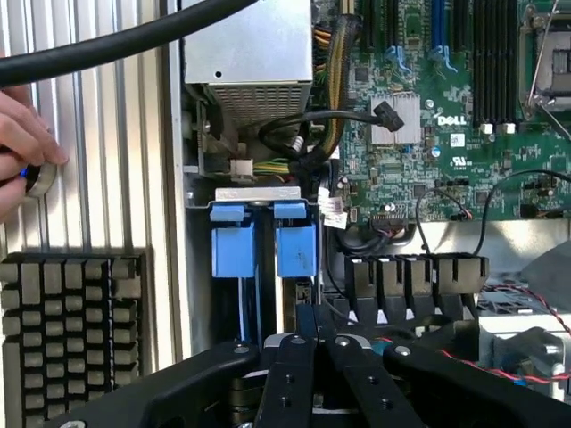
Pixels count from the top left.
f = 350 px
Give me the range from the camera to pixel (52,364). Use centimetres. Answer in JSON.
=> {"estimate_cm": 31.4}
For this image, determine the depth of pixel (86,104). Use centimetres. Answer in JSON.
=> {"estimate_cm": 33.3}
Where along the depth axis is pixel (309,226), counting from the camera (centimetres)? Answer in JSON.
=> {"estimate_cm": 18.8}
